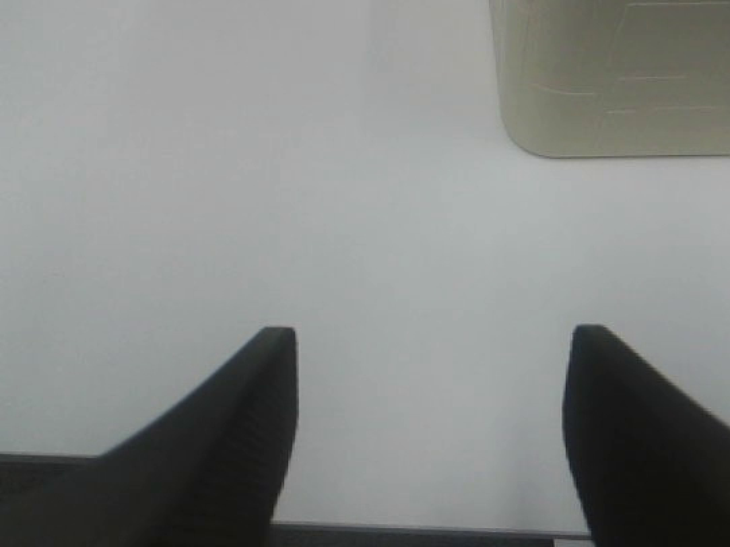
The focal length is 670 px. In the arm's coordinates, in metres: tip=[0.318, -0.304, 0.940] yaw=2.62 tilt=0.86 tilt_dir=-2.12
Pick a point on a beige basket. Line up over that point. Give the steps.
Beige basket: pixel (674, 35)
Where the gripper would land: (406, 489)
Error right in the picture ≈ 0.118 m
Error up in the picture ≈ 0.186 m
Picture right, in the arm's axes = (cos(yaw), sin(yaw)) = (cos(2.62), sin(2.62)) = (-0.867, 0.498)
Picture up, in the arm's axes = (-sin(yaw), cos(yaw)) = (-0.498, -0.867)
Move = error right × picture right + error up × picture up = 0.118 × (-0.867, 0.498) + 0.186 × (-0.498, -0.867) = (-0.195, -0.102) m
New position = tip + move = (0.318, -0.304) + (-0.195, -0.102) = (0.123, -0.406) m
Distance to move = √((-0.195)² + (-0.102)²) = 0.220 m
Already lined up (within 0.02 m)? 0.220 ≥ 0.02, so no
